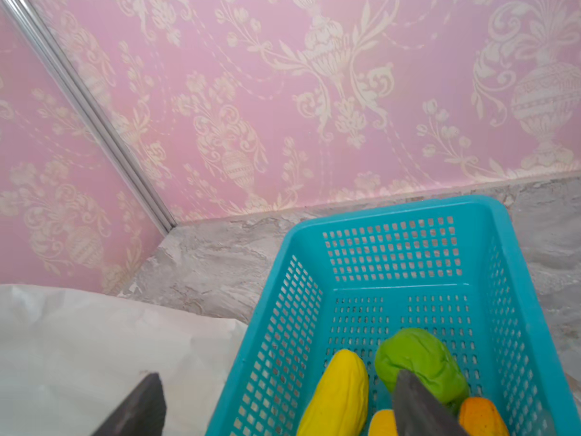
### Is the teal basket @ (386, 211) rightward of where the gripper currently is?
yes

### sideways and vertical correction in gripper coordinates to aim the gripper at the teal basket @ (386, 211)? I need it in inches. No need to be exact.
right by 6 inches / down by 4 inches

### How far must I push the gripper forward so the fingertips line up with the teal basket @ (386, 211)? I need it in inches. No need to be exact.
12 inches

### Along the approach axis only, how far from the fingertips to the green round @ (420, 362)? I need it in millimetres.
135 millimetres

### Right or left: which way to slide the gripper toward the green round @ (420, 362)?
right

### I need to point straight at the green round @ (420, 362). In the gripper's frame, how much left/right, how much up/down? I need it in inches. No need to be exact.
right by 5 inches / down by 6 inches

